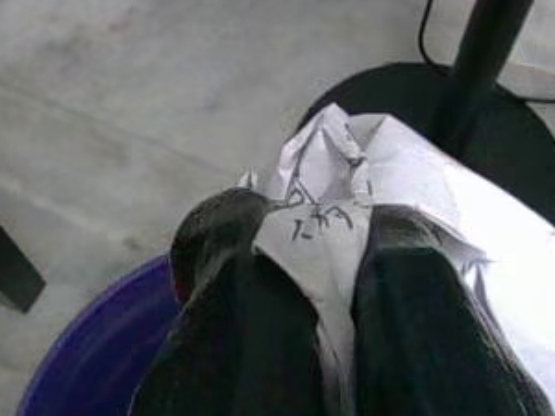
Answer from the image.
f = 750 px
**For the log: distance between the spot at pixel (544,45) and the spot at pixel (204,78)? Answer in m. Digits only.**
0.377

**Given the spot at pixel (419,285) and the spot at pixel (204,78), return the one closer to the camera.**
spot at pixel (419,285)

**What's the extra depth of the spot at pixel (544,45) beyond the spot at pixel (285,167)? Answer in m. Digits only.**
0.722

**In three-dimensional space, how far apart are the spot at pixel (419,285) and the spot at pixel (123,134)? Answer in m. Digits only.**
0.750

